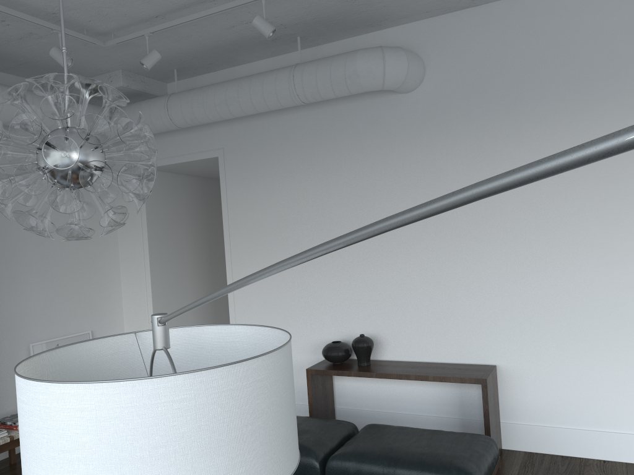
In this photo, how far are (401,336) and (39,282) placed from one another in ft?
10.5

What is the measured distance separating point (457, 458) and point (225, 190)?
10.4 ft

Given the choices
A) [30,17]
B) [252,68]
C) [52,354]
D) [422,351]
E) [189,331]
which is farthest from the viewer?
[252,68]

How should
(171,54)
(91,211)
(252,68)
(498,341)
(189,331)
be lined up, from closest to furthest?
(189,331) < (91,211) < (498,341) < (171,54) < (252,68)

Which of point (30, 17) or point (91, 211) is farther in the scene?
point (30, 17)

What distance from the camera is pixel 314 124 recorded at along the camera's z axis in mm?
4618

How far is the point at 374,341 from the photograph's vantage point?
4436mm

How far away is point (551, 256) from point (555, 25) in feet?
5.19

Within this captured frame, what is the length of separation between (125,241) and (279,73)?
2541 mm

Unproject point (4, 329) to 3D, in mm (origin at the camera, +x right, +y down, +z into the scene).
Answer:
(-2598, 765, 4566)

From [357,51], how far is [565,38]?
1419 mm

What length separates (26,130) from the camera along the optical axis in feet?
5.27

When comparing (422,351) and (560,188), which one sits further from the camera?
(422,351)

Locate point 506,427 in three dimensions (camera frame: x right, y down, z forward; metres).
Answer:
(1.37, 1.38, 3.97)

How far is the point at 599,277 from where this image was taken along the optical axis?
3679 mm

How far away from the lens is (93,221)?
544 centimetres

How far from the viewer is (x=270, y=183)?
483 centimetres

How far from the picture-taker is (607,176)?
11.9 ft

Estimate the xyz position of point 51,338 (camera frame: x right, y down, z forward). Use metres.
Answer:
(-2.39, 0.91, 4.95)

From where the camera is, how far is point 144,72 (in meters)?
4.96

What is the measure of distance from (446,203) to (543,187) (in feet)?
12.6

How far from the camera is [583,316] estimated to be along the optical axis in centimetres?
373

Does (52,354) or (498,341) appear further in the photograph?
(498,341)
